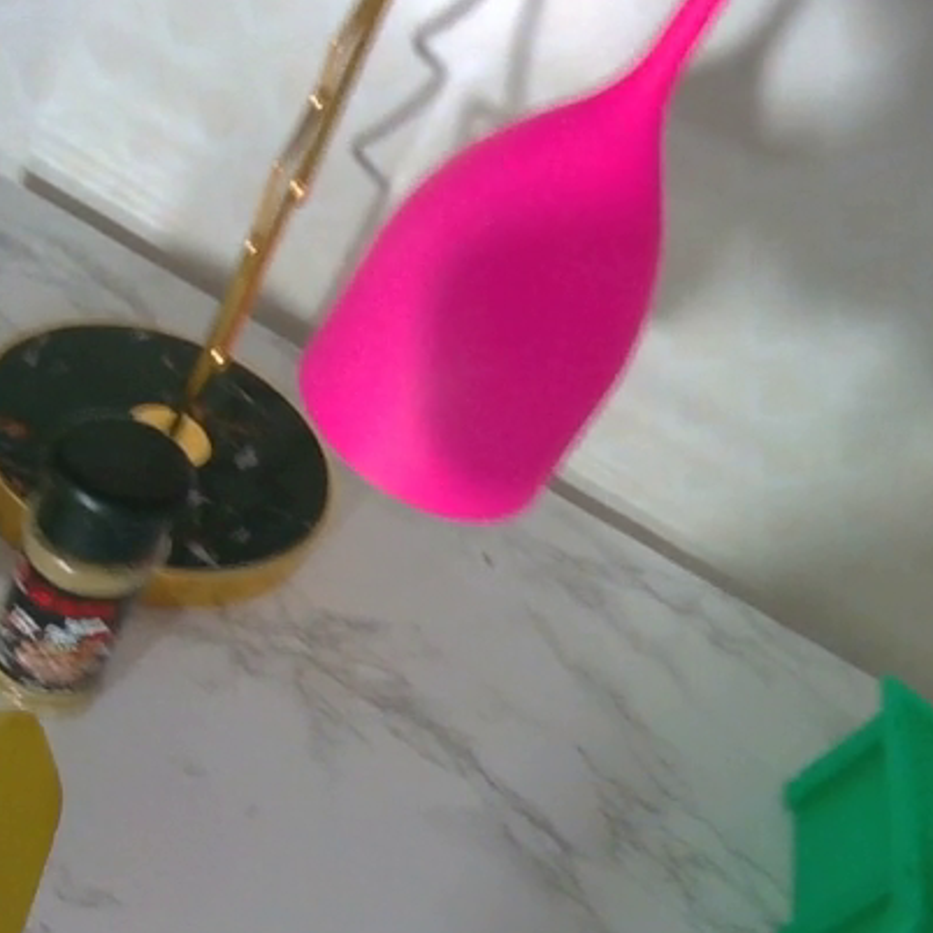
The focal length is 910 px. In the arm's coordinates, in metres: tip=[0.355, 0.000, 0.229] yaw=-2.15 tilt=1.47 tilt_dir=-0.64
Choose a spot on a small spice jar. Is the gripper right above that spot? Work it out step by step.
Small spice jar: pixel (75, 567)
Spot straight below the gripper: below the picture
Error right in the picture ≈ -0.061 m
Error up in the picture ≈ 0.131 m
Picture right, in the arm's axes = (cos(yaw), sin(yaw)) = (cos(-2.15), sin(-2.15)) = (-0.547, -0.837)
Picture up, in the arm's axes = (-sin(yaw), cos(yaw)) = (0.837, -0.547)
Move = error right × picture right + error up × picture up = -0.061 × (-0.547, -0.837) + 0.131 × (0.837, -0.547) = (0.143, -0.021) m
New position = tip + move = (0.355, 0.000) + (0.143, -0.021) = (0.498, -0.021) m
Distance to move = √(0.143² + (-0.021)²) = 0.145 m
Lined up (within 0.02 m)? 0.145 ≥ 0.02, so no
